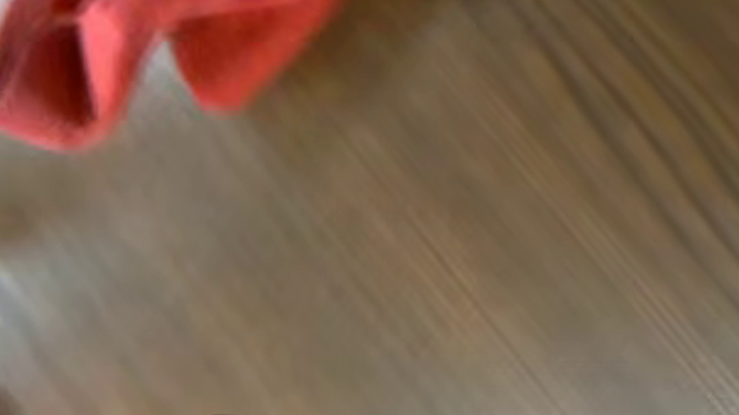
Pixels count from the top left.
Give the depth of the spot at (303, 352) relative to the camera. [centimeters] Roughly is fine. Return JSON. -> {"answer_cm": 31}
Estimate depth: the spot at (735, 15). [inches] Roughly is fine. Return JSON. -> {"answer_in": 8}
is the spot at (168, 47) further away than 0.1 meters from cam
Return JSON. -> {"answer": true}
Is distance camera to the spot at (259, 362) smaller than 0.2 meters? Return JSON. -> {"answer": false}
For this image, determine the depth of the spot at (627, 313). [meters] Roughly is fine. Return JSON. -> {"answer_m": 0.25}
